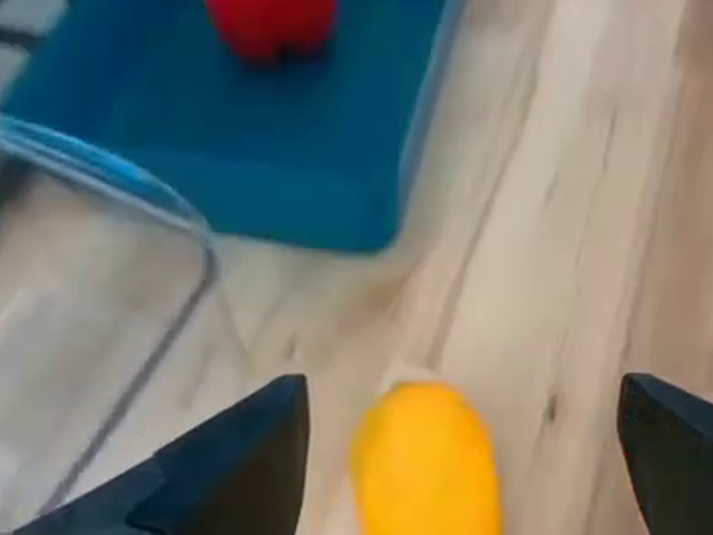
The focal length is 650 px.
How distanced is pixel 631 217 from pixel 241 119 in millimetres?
215

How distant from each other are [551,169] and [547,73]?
0.07 metres

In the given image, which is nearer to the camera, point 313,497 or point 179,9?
point 313,497

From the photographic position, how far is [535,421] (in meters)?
0.26

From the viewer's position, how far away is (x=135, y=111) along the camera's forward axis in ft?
1.25

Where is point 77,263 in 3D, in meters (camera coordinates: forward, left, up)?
(0.332, 0.138, 0.002)

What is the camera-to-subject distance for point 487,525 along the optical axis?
20.7 centimetres

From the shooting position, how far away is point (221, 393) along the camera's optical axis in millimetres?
287

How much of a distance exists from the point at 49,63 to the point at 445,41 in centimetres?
19.3

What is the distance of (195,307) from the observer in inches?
12.24

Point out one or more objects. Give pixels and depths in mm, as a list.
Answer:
- yellow lemon (429, 489): 208 mm

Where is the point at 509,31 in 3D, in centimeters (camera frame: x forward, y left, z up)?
(38.2, -9.1, 13.9)

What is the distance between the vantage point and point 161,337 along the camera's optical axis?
305mm

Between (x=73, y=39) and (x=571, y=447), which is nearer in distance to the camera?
(x=571, y=447)

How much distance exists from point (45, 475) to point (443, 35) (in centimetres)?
26.6

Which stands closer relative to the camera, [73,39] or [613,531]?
[613,531]

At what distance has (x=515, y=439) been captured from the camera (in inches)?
10.23

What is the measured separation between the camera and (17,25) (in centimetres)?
181.3
